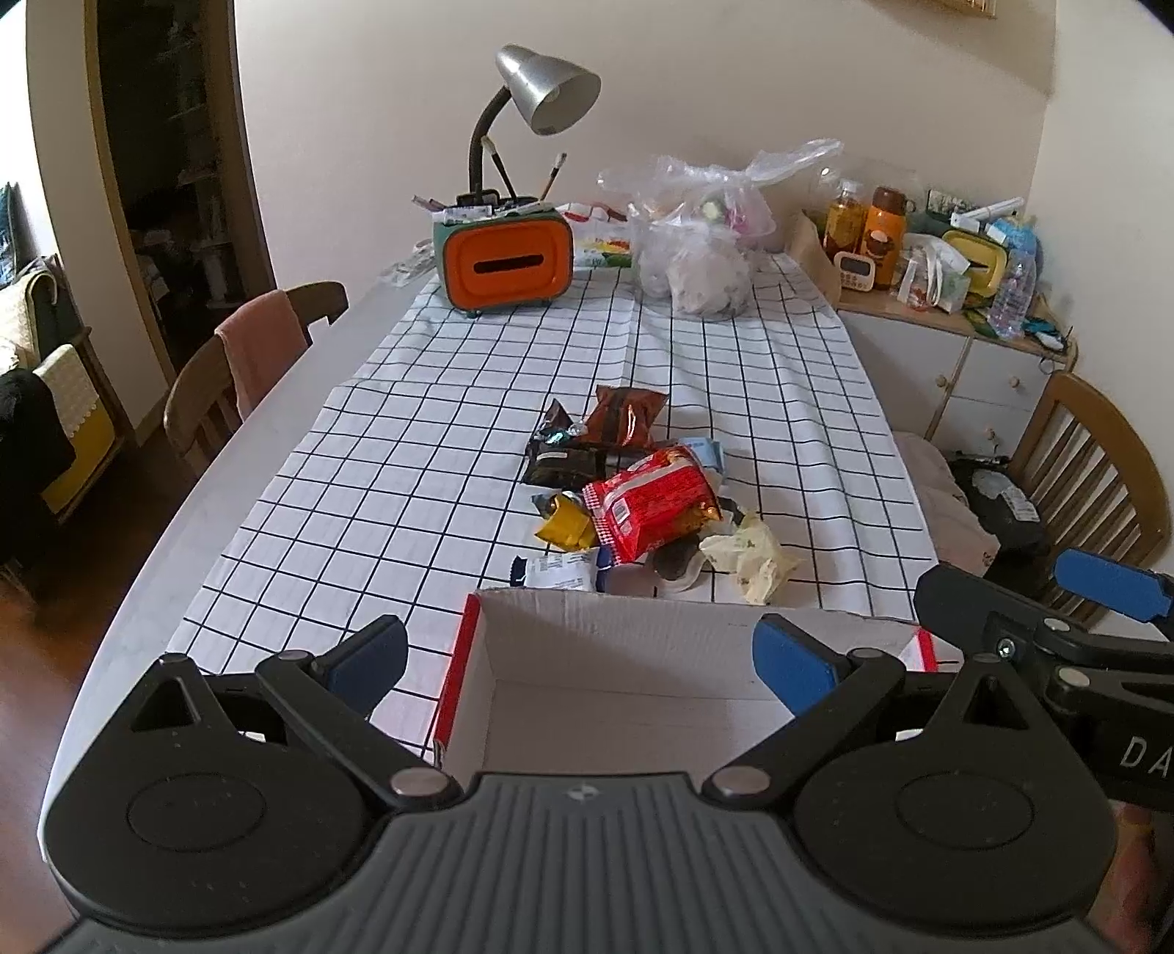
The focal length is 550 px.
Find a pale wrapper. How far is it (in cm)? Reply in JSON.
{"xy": [753, 558], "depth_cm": 41.0}
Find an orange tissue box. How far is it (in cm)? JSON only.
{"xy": [507, 265], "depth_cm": 72.5}
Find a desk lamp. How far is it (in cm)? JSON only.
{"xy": [547, 89], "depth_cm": 65.4}
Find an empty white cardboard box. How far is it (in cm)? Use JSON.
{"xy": [632, 646], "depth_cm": 32.8}
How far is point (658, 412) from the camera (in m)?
0.570
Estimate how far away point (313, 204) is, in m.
1.066
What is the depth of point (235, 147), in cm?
196.6
